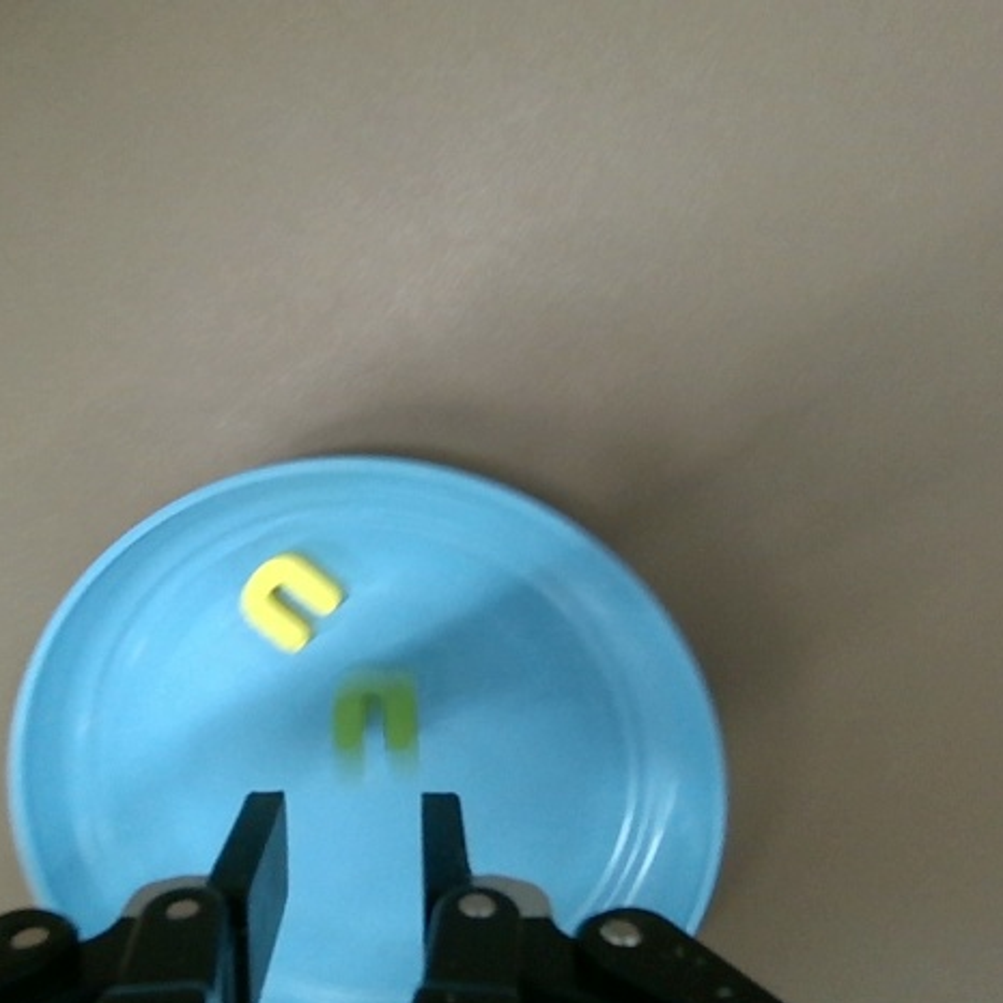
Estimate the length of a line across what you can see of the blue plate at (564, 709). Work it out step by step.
Physical span ~ 19.2 cm
Edges: (19, 855), (675, 630)
Span in pixels = sqrt((675 - 19)**2 + (855 - 630)**2) = 694 px
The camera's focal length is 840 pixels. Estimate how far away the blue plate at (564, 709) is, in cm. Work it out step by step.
Distance = focal length * physical span / span in pixels = 840 * 19.2 / 694 = 23.2 cm
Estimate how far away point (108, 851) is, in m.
0.24
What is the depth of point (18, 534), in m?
0.24
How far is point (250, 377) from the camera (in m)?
0.23
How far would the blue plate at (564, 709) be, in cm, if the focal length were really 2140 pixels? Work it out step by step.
Distance = focal length * physical span / span in pixels = 2140 * 19.2 / 694 = 59.2 cm
